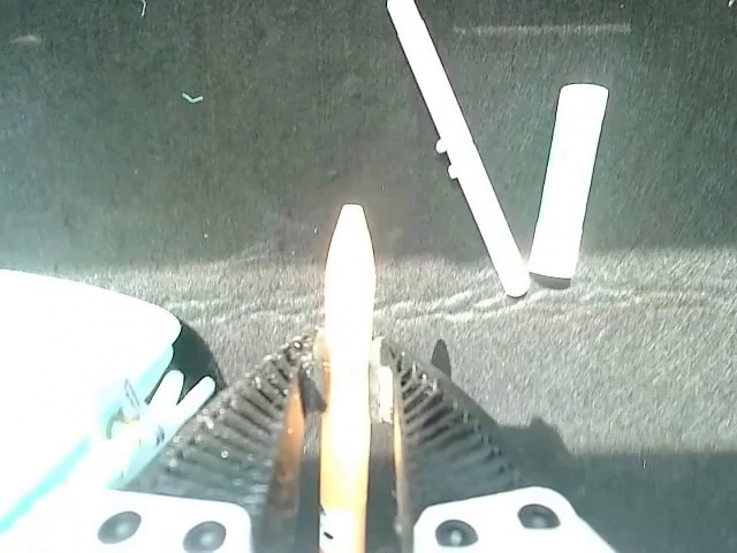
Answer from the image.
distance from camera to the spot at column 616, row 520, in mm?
The spot at column 616, row 520 sits about 266 millimetres away.
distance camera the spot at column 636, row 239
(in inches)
About 9.8 inches from the camera.
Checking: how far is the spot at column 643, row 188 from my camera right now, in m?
Its depth is about 0.245 metres.
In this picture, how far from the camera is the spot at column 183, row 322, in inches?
Roughly 9.9 inches from the viewpoint.
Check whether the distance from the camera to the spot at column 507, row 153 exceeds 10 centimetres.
Yes.
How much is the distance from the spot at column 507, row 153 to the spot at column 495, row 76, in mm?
Estimated: 35 millimetres.
